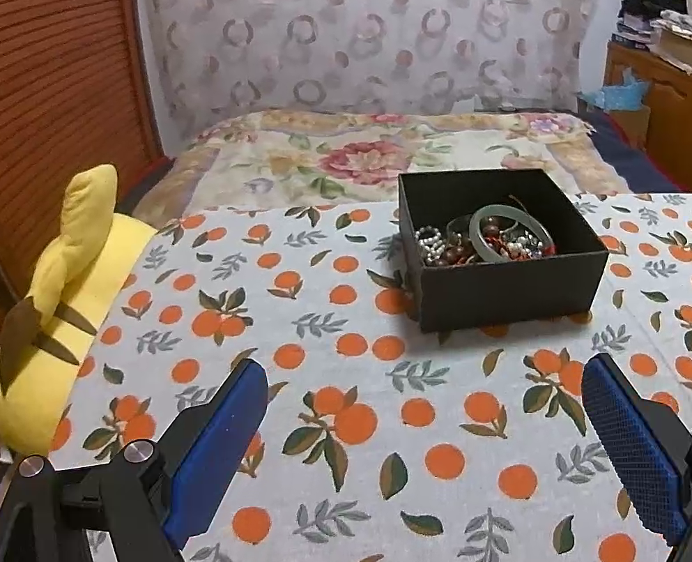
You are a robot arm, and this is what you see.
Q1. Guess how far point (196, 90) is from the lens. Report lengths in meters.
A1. 1.99

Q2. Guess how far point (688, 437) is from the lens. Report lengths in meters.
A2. 0.06

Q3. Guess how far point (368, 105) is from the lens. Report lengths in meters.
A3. 2.06

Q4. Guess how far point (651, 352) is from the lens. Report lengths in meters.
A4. 0.24

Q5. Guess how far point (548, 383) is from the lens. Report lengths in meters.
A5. 0.24

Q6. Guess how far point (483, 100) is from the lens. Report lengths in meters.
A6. 2.01

